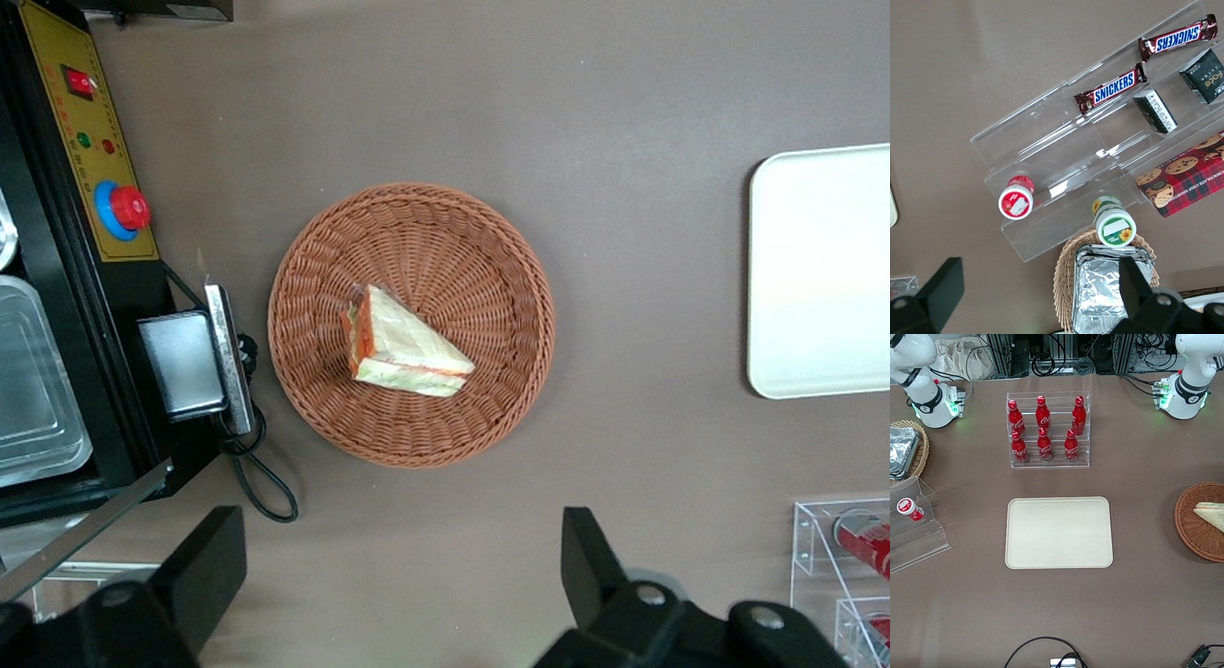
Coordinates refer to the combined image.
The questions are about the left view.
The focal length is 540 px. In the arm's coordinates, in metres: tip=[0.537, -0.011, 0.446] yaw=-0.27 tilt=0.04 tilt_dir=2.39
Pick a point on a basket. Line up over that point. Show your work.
Basket: at (473, 237)
Spot straight below the gripper: (448, 331)
Offset right in the picture ≈ 0.028 m
Offset up in the picture ≈ 0.099 m
Picture right, in the arm's axes = (cos(yaw), sin(yaw)) = (cos(-0.27), sin(-0.27)) = (0.964, -0.267)
Picture up, in the arm's axes = (-sin(yaw), cos(yaw)) = (0.267, 0.964)
Move = offset right × picture right + offset up × picture up = 0.028 × (0.964, -0.267) + 0.099 × (0.267, 0.964) = (0.053, 0.088) m
New position = tip + move = (0.537, -0.011) + (0.053, 0.088) = (0.590, 0.077) m
Distance to move = √(0.053² + 0.088²) = 0.103 m
Lined up to begin with (within 0.02 m)? 0.103 ≥ 0.02, so no
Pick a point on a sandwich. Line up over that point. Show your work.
Sandwich: at (402, 345)
Spot straight below the gripper: (448, 331)
Offset right in the picture ≈ -0.040 m
Offset up in the picture ≈ -0.002 m
Picture right, in the arm's axes = (cos(yaw), sin(yaw)) = (cos(-0.27), sin(-0.27)) = (0.964, -0.267)
Picture up, in the arm's axes = (-sin(yaw), cos(yaw)) = (0.267, 0.964)
Move = offset right × picture right + offset up × picture up = -0.040 × (0.964, -0.267) + (-0.002) × (0.267, 0.964) = (-0.039, 0.009) m
New position = tip + move = (0.537, -0.011) + (-0.039, 0.009) = (0.498, -0.002) m
Distance to move = √((-0.039)² + 0.009²) = 0.040 m
Lined up to begin with (within 0.02 m)? 0.040 ≥ 0.02, so no
